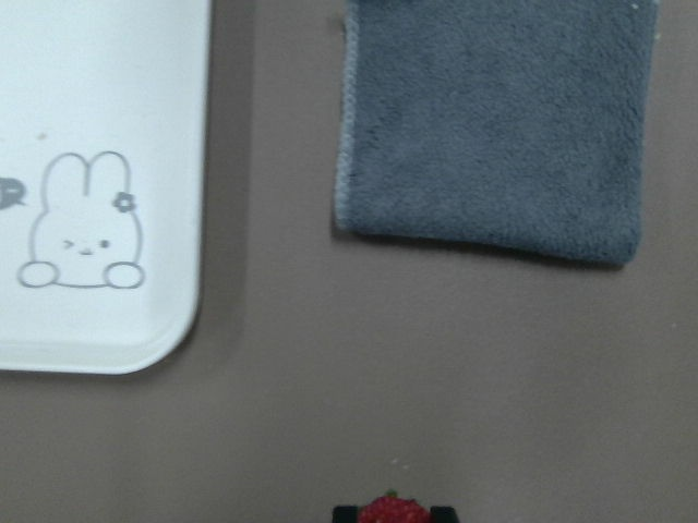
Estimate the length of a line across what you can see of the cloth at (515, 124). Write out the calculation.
Physical size ≈ 12.4 cm
Edges: (342, 112), (643, 133)
Apparent size = √((643 − 342)² + (133 − 112)²) = 302 px
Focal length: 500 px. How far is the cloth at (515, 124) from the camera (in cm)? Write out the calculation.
Depth = focal length × physical size ÷ apparent size = 500 × 12.4 ÷ 302 = 20.5 cm
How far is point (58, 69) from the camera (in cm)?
24.0
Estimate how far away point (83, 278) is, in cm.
23.0
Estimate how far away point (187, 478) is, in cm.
21.6
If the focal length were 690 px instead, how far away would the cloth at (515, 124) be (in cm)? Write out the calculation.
Depth = focal length × physical size ÷ apparent size = 690 × 12.4 ÷ 302 = 28.3 cm
